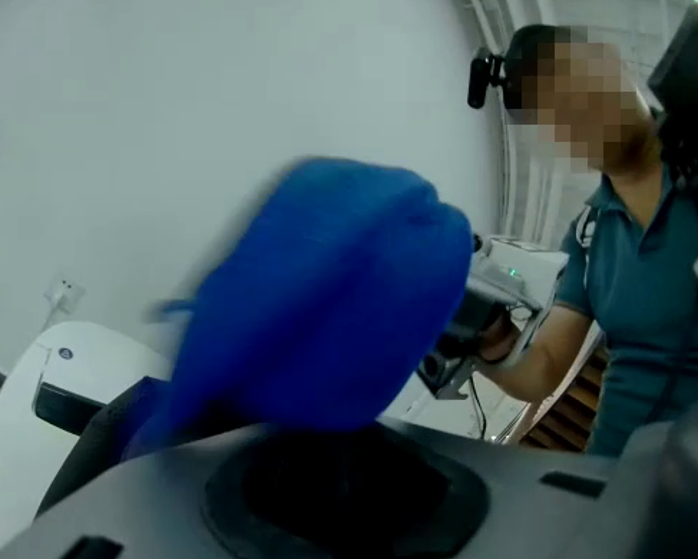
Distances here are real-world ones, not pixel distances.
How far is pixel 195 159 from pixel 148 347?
47.2 cm

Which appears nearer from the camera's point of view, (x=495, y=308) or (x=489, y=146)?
(x=495, y=308)

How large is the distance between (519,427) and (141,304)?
10.081ft

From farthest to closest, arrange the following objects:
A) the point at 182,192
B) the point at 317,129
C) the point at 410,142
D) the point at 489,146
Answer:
the point at 489,146 → the point at 410,142 → the point at 317,129 → the point at 182,192

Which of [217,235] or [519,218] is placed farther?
[519,218]

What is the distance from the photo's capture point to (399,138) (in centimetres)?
70.0

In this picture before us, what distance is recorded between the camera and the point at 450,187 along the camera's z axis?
1004 mm

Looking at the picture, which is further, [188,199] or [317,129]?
[317,129]

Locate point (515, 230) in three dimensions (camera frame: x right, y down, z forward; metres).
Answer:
(1.332, -0.430, 1.532)

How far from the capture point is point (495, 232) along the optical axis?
1.590m

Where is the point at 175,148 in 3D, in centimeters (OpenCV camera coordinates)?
(-34.7, -28.5, 34.3)

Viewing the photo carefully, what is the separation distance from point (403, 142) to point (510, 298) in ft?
2.554

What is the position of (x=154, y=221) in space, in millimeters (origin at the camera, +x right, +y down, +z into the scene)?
(-408, -138, 360)

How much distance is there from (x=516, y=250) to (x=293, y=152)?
0.532 metres

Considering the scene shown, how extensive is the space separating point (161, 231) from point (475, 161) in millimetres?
1436

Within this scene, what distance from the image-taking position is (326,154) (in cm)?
56.1

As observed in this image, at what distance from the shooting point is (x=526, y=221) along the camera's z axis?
1373 mm

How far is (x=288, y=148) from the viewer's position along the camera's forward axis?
0.494m

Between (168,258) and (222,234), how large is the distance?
0.138m

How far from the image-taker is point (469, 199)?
1171 millimetres

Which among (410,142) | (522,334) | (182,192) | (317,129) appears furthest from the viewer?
(410,142)

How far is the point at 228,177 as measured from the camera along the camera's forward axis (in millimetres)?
432

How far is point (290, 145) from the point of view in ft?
1.618
